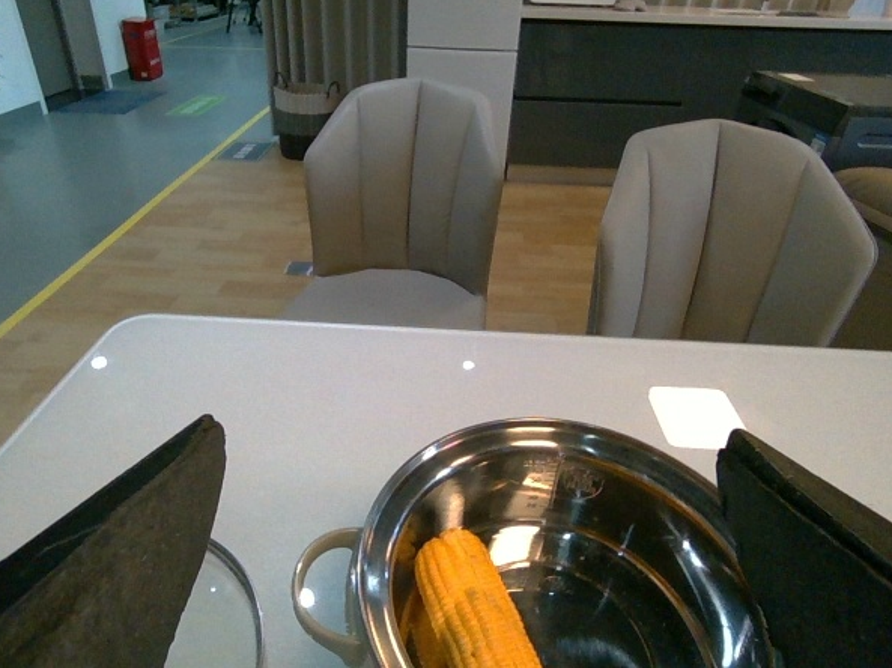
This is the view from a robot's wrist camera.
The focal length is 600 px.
how far from the corn seen at (x=473, y=616) are the gripper tips right now
[A] 763 millimeters [B] 459 millimeters [C] 166 millimeters [D] 276 millimeters
[D] 276 millimeters
